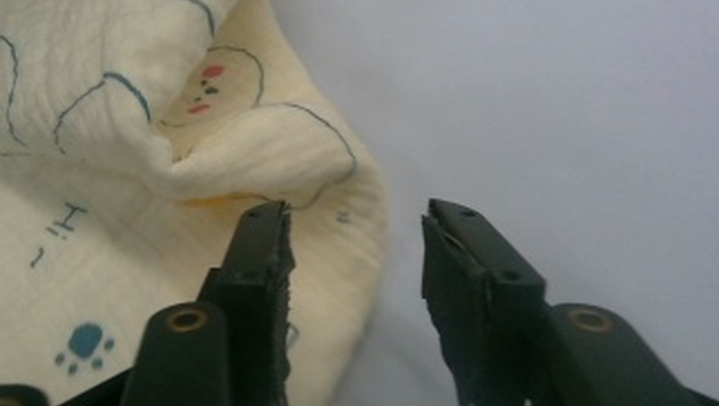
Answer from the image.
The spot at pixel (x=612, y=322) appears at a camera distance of 2.8 inches.
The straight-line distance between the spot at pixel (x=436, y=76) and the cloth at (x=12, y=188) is 6.4 inches.
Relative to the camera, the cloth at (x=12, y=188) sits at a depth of 6.6 inches.
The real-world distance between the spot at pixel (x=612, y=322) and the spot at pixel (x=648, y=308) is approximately 3.2 inches.
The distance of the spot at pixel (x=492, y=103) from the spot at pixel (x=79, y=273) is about 6.0 inches.
